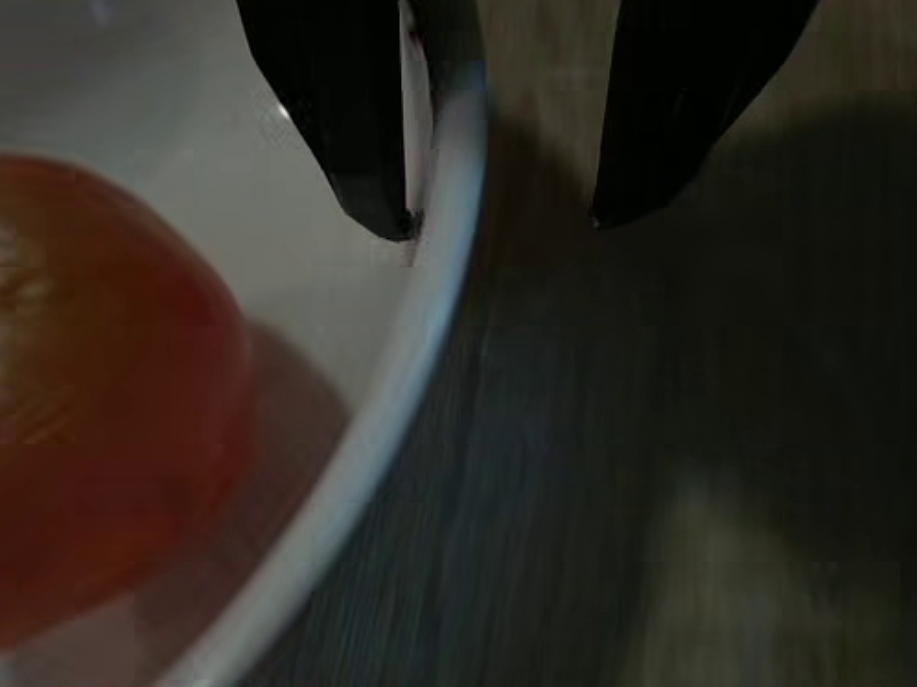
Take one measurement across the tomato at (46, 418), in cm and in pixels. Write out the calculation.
True size ≈ 5.7 cm
Opposite edges: (46, 161), (46, 630)
Size in the image = 630 - 161 = 469 px
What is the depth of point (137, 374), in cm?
8.5
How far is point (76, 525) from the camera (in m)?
0.083
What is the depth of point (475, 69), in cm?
8.4
